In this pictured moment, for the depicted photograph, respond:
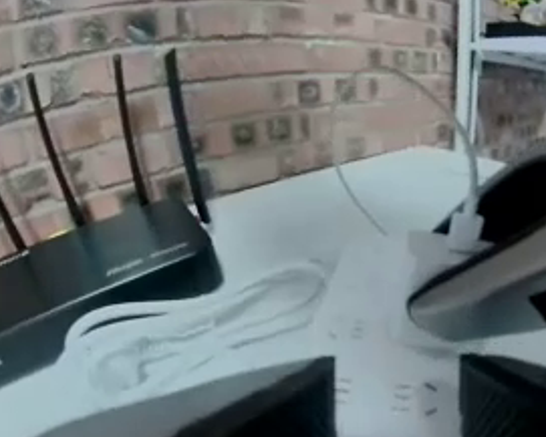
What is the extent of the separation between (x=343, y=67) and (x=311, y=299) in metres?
0.46

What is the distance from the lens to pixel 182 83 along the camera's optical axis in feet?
1.44

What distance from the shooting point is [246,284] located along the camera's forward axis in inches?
9.35

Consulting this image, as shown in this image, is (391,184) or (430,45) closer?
(391,184)

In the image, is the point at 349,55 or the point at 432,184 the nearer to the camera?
the point at 432,184

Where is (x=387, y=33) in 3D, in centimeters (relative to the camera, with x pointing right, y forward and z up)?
(20.9, 52.4, 38.2)

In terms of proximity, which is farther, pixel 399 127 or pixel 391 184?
pixel 399 127

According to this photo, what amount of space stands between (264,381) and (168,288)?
0.589 ft

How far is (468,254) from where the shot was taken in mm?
114

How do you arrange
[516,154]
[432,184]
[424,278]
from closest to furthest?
[424,278] → [432,184] → [516,154]

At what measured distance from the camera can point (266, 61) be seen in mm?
471

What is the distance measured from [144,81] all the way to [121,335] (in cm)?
35.7

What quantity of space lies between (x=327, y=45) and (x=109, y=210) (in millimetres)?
440

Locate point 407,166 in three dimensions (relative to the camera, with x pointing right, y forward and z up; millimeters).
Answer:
(248, 522, 100)

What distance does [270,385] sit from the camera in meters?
0.09

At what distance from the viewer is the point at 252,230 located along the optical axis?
15.20 inches

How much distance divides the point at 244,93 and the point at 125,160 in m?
0.20

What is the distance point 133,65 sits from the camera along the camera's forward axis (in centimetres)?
40.7

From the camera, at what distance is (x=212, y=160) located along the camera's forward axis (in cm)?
49.4

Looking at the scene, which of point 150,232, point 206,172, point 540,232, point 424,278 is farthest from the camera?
point 206,172

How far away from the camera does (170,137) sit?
18.10 inches

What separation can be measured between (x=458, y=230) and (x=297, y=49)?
0.47m

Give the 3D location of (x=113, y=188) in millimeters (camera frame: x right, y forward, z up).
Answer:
(-233, 451, 42)
